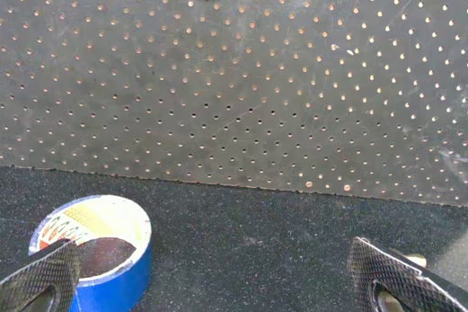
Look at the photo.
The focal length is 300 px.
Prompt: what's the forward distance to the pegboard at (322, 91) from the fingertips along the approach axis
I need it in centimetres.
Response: 25.1cm

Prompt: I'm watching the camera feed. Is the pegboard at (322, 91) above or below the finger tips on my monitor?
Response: Above

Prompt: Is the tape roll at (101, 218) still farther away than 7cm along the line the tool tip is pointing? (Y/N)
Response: Y

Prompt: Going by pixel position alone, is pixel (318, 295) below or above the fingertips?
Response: Below

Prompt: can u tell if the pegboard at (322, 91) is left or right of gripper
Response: Right

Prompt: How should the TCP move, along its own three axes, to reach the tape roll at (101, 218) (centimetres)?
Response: Left: 10.9cm, down: 11.0cm and forward: 13.8cm

